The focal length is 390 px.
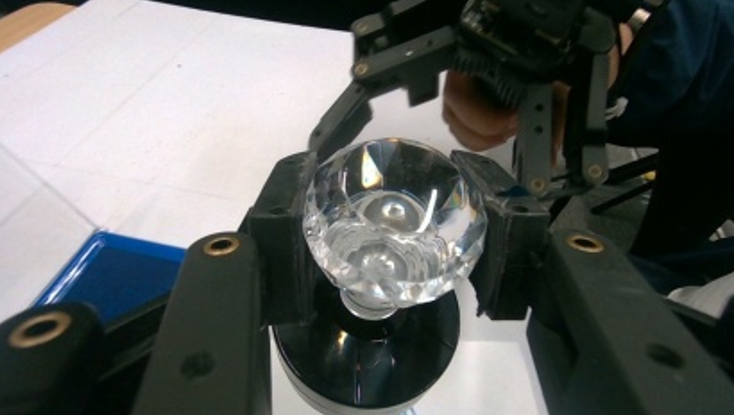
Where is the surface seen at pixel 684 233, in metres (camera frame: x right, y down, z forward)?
(0.330, 0.027, 0.402)

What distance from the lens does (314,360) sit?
0.307 ft

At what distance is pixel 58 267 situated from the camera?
8.79 inches

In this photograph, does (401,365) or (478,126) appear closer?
(401,365)

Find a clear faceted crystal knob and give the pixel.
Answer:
(391,222)

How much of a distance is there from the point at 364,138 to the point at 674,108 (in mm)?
215

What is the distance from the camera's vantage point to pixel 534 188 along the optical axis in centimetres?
15.6

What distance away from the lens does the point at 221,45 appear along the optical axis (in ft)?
1.34

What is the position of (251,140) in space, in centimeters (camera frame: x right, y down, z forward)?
(-9.3, -5.4, 31.2)

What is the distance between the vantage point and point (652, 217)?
0.42 metres

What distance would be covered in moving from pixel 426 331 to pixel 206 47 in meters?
0.41

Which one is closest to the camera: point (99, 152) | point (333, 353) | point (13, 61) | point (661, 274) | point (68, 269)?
point (333, 353)

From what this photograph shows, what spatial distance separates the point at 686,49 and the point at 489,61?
154mm

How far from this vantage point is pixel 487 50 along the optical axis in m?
0.17

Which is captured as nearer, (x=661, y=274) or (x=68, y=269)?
(x=68, y=269)

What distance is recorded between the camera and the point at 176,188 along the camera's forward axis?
27.1 cm

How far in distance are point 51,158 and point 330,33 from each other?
0.987 ft

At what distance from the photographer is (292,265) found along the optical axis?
78 mm
